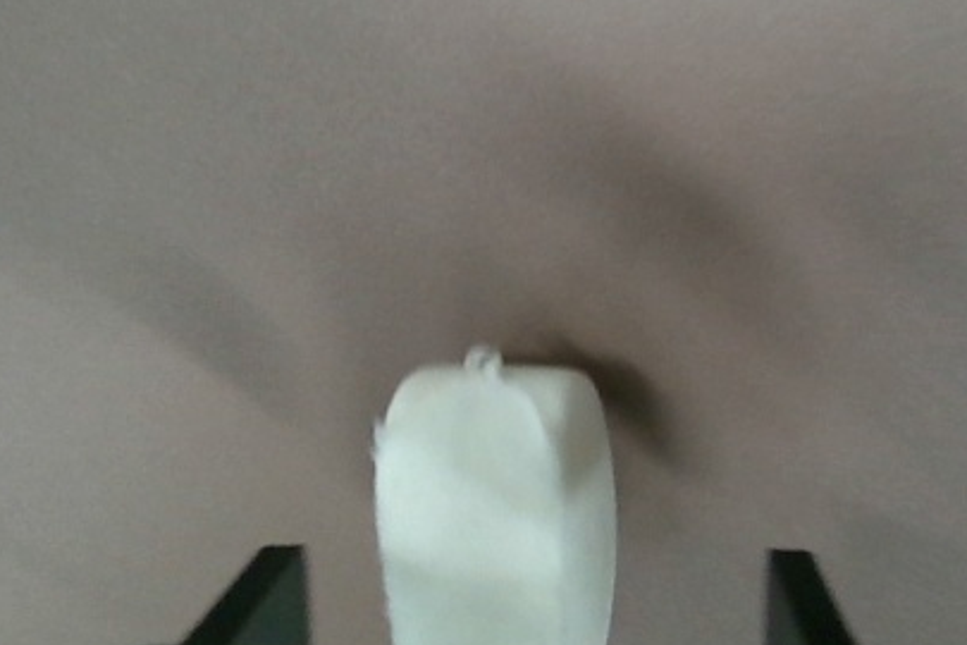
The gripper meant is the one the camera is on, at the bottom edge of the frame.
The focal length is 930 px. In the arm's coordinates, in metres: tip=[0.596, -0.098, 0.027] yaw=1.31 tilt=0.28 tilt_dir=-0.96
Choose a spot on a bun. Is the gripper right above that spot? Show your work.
Bun: pixel (495, 541)
Spot straight below the gripper: (534, 615)
Gap right in the image ≈ -0.003 m
Gap up in the image ≈ 0.022 m
Image right, in the arm's axes = (cos(yaw), sin(yaw)) = (cos(1.31), sin(1.31)) = (0.258, 0.966)
Image up, in the arm's axes = (-sin(yaw), cos(yaw)) = (-0.966, 0.258)
Move = gap right * image right + gap up * image up = -0.003 * (0.258, 0.966) + 0.022 * (-0.966, 0.258) = (-0.022, 0.003) m
Goal = tip + move = (0.596, -0.098) + (-0.022, 0.003) = (0.574, -0.095) m
Distance to move = sqrt((-0.022)^2 + 0.003^2) = 0.022 m
Lined up (within 0.02 m)? 0.022 >= 0.02, so no
